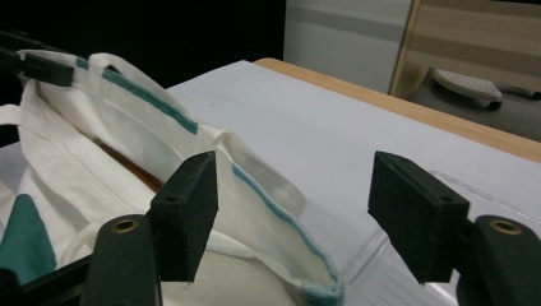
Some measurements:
### I want to know how far the spot at pixel (x=248, y=72) is from the camera.
(A) 592 mm
(B) 387 mm
(C) 908 mm
(A) 592 mm

### what is distance of the spot at pixel (x=479, y=60) to the camera
(A) 111 mm
(B) 1140 mm
(C) 241 mm
(D) 524 mm
(B) 1140 mm

### Measure the straight-line distance from the spot at pixel (x=479, y=60) to the spot at pixel (x=448, y=256).
(A) 339 mm
(B) 1410 mm
(C) 2874 mm
(D) 691 mm
(B) 1410 mm

### What is the depth value of the spot at pixel (x=448, y=256)?
(A) 70 mm
(B) 10 mm
(C) 19 mm
(D) 36 mm
(A) 70 mm

### Compare the depth of the spot at pixel (x=296, y=116) and the spot at pixel (x=77, y=115). Which is farther?
(A) the spot at pixel (x=296, y=116)
(B) the spot at pixel (x=77, y=115)
(A) the spot at pixel (x=296, y=116)

